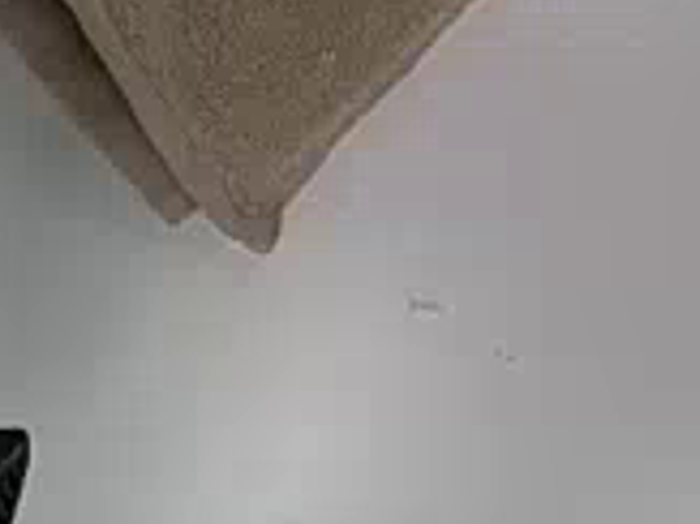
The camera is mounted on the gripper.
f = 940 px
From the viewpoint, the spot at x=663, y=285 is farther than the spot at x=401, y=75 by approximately 10.5 cm.
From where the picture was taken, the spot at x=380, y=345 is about 33.9 cm away.
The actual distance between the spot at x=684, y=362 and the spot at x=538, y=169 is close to 14.5 cm.
